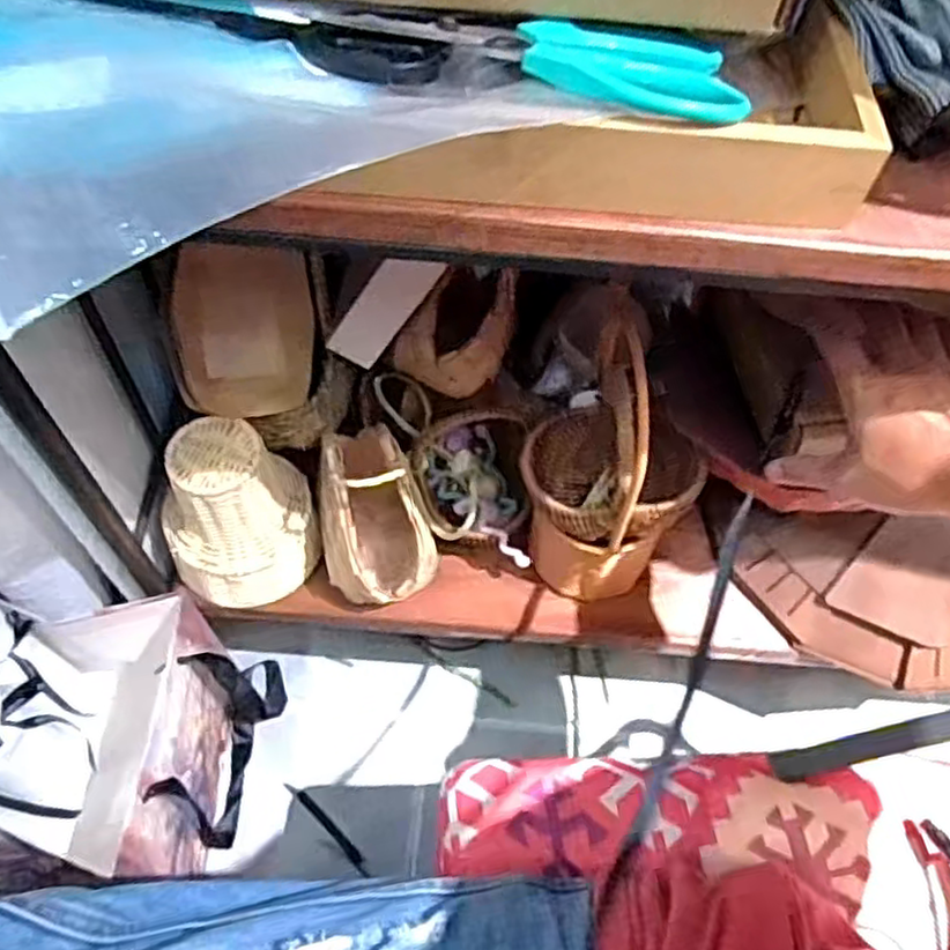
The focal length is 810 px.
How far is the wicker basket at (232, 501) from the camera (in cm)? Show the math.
Endpoints: (241, 419), (241, 609)
Physical span: about 17.5 cm
Span in the image = 609 - 419 = 190 px
Depth = focal length * physical span / span in the image = 810 * 17.5 / 190 = 74.6 cm
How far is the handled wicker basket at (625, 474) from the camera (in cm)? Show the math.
Endpoints: (622, 310), (581, 601)
Physical span: about 25.8 cm
Span in the image = sqrt((622 - 581)^2 + (601 - 310)^2) = 294 px
Depth = focal length * physical span / span in the image = 810 * 25.8 / 294 = 71.1 cm
